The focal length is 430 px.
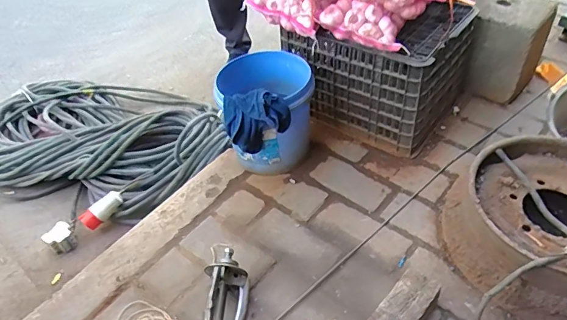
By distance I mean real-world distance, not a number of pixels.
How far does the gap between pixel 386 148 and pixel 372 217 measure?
0.270 meters

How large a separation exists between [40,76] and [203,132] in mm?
1513

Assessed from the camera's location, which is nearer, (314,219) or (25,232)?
(314,219)

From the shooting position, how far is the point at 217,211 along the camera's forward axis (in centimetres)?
117.8

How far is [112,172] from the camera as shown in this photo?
1.490 m

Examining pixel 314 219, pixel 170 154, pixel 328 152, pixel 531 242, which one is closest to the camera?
pixel 531 242

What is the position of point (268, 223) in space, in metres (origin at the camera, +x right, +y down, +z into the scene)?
(-0.040, 0.169, 1.135)

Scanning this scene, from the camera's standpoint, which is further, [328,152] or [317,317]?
[328,152]

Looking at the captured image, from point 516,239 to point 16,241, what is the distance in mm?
1500

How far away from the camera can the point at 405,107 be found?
3.830ft

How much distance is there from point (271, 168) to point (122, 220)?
0.551m

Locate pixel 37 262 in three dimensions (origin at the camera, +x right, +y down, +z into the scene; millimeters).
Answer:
(-781, 324, 1360)

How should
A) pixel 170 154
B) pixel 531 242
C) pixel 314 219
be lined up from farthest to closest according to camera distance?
pixel 170 154
pixel 314 219
pixel 531 242

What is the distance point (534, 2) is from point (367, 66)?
681mm

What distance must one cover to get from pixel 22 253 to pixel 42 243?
0.263ft

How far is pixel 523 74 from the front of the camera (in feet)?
4.580

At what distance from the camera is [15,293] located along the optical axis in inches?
51.11

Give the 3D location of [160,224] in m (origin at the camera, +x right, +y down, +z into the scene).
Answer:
(-0.336, 0.176, 1.172)

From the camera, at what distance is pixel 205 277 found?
39.96 inches

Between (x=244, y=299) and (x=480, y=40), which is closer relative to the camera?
(x=244, y=299)

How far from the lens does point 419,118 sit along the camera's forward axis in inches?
47.42

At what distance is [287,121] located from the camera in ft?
3.539

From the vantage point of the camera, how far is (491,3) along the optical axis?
4.540ft
